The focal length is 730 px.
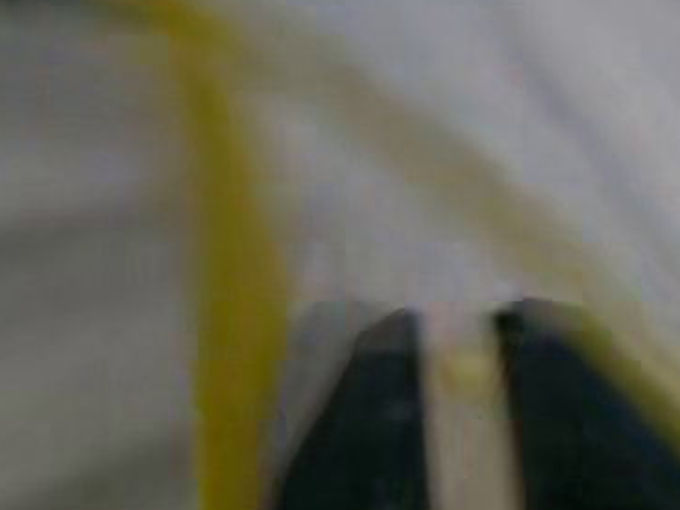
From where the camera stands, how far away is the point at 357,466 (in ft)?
0.234

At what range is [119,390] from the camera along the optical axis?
107 millimetres

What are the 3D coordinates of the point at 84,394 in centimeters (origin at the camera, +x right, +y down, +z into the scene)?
(-3.5, 1.9, 10.4)

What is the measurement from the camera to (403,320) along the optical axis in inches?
3.73

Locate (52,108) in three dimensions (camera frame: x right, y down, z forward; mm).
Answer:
(-50, -25, 132)

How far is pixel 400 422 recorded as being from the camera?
74 millimetres

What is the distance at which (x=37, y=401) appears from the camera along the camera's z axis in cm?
10.6

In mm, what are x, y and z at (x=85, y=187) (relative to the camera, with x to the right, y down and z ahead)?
(-43, -11, 129)

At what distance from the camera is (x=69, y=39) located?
141 millimetres

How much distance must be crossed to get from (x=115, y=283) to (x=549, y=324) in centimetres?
7.0

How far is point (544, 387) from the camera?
0.076 metres

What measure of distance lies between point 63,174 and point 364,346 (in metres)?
0.069

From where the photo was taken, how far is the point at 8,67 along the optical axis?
131mm

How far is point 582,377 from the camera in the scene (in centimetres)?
7.6
